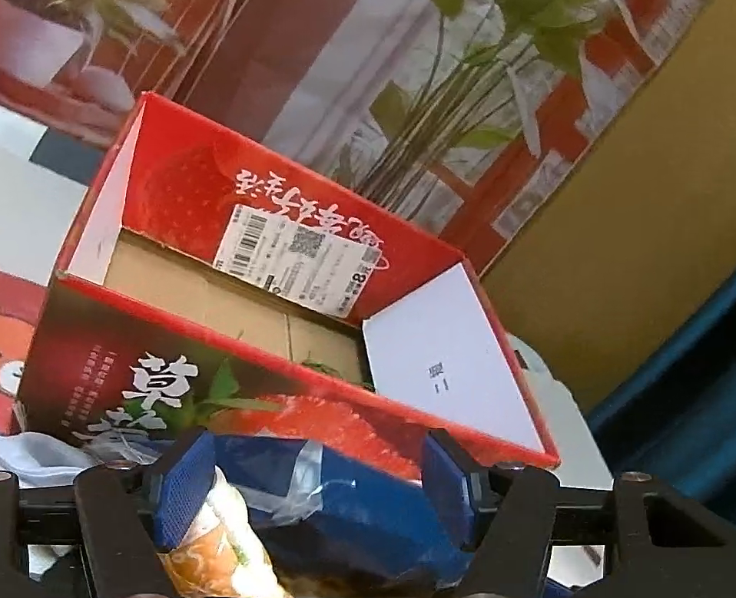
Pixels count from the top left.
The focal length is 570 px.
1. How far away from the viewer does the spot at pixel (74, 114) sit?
about 62.0 centimeters
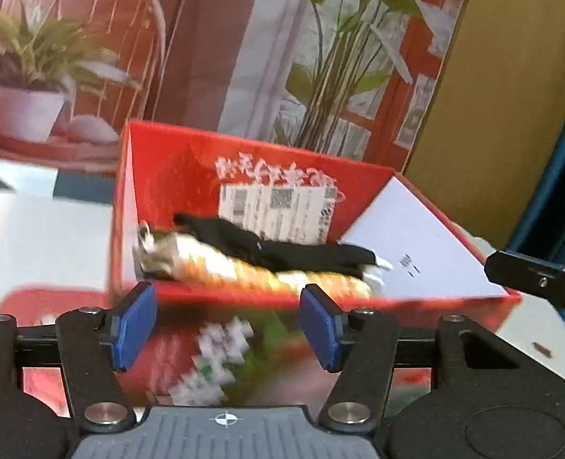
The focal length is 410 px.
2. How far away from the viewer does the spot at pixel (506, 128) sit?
about 73.6 centimeters
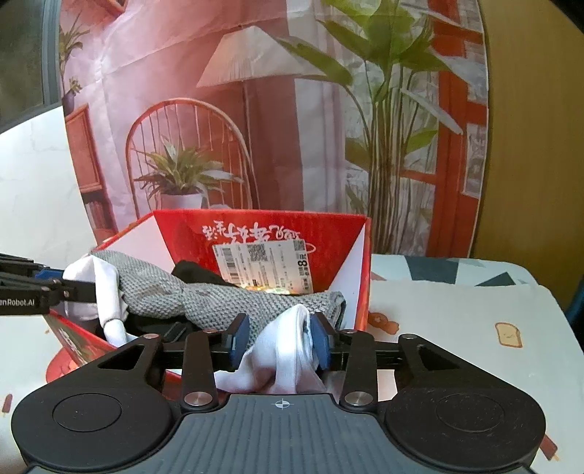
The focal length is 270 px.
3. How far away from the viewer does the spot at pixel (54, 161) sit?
about 82.5 centimeters
